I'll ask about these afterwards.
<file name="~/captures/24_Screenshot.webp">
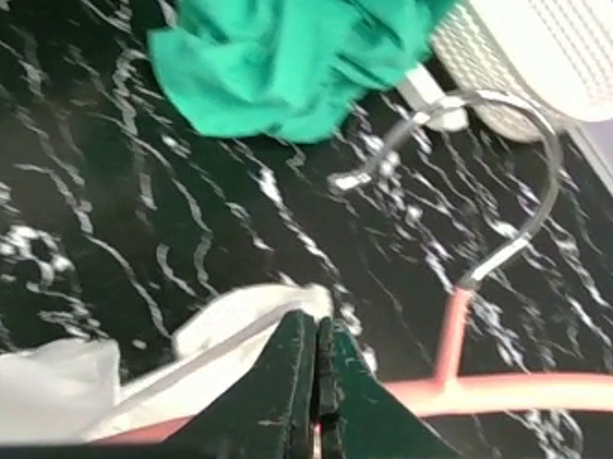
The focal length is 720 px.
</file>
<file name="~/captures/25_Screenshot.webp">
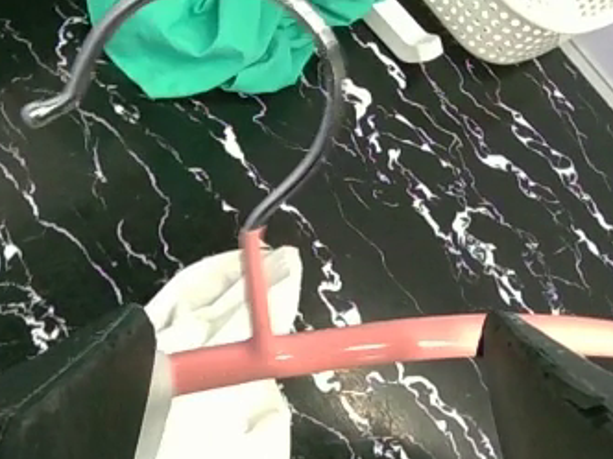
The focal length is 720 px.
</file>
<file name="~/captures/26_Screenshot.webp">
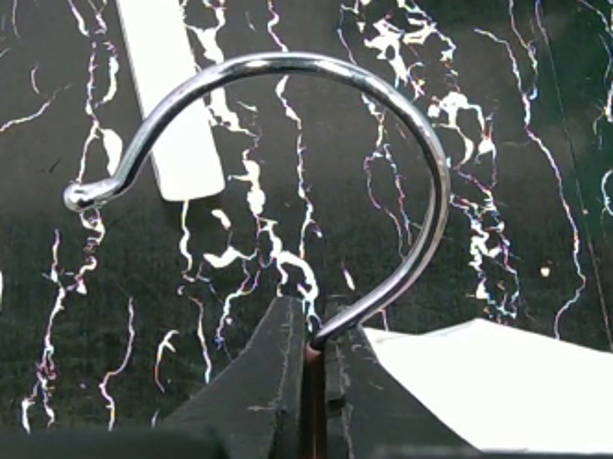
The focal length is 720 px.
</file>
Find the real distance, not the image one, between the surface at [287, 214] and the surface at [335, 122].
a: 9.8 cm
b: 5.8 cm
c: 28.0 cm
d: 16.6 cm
b
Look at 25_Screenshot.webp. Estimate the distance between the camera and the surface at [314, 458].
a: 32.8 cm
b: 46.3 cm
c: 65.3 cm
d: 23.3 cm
b
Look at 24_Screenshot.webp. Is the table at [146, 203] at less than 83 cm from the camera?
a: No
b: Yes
b
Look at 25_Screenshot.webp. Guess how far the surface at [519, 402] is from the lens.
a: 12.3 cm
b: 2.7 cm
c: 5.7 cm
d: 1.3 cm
a
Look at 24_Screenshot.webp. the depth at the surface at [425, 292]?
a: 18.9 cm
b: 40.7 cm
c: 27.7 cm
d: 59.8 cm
d
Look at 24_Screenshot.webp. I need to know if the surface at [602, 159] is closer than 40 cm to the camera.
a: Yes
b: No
b
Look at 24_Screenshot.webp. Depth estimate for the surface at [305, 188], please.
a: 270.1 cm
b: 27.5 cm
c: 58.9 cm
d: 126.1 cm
c
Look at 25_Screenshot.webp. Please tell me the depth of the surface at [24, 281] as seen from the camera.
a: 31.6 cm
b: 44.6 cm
b
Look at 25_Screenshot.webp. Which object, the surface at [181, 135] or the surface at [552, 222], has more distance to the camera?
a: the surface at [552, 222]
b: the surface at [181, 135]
a
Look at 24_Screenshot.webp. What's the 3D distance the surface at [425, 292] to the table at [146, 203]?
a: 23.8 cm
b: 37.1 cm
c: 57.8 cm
a
